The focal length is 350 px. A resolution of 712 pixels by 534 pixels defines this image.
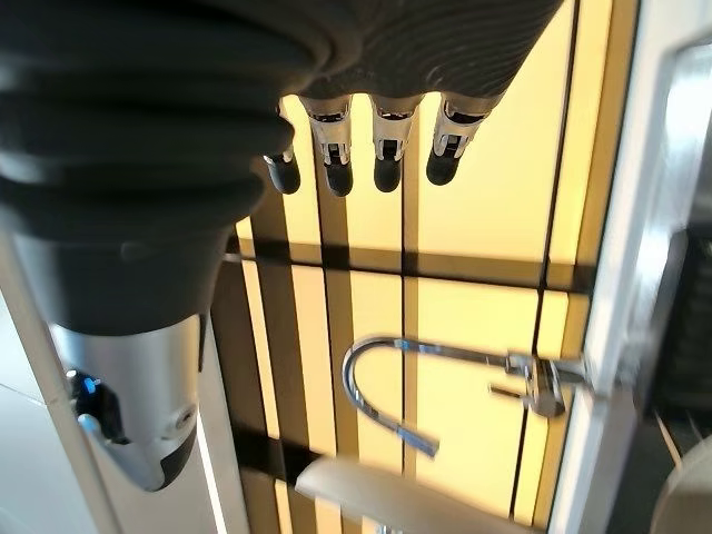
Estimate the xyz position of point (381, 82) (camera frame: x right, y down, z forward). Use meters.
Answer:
(0.011, -0.049, 0.086)

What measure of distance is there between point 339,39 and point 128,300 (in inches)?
2.35

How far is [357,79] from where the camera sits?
85 mm

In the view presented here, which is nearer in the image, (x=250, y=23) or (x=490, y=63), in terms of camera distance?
(x=250, y=23)

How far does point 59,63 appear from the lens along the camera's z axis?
4.4cm

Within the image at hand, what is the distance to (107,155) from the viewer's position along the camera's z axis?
50mm

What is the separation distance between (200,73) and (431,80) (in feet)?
0.19

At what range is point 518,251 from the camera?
0.64m

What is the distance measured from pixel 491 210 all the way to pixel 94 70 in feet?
2.20

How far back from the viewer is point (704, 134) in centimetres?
31.7

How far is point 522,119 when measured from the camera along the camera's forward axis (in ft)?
1.86

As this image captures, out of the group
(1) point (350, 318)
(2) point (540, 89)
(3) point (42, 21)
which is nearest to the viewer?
(3) point (42, 21)

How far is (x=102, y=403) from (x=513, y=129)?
2.175 feet

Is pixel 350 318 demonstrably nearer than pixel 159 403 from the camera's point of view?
No

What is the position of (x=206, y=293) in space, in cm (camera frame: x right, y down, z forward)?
(-2.7, 0.2, 7.3)

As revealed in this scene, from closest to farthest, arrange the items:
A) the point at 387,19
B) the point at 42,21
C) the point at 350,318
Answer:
the point at 42,21 < the point at 387,19 < the point at 350,318

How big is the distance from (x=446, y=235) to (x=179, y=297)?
0.67 meters

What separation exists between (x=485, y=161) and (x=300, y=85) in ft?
2.05

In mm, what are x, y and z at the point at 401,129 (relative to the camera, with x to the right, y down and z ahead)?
(25, -60, 138)

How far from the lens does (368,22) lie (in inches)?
2.55

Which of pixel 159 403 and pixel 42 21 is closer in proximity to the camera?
pixel 42 21

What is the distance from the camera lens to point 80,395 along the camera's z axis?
69 mm

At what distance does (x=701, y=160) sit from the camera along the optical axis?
32.0 centimetres
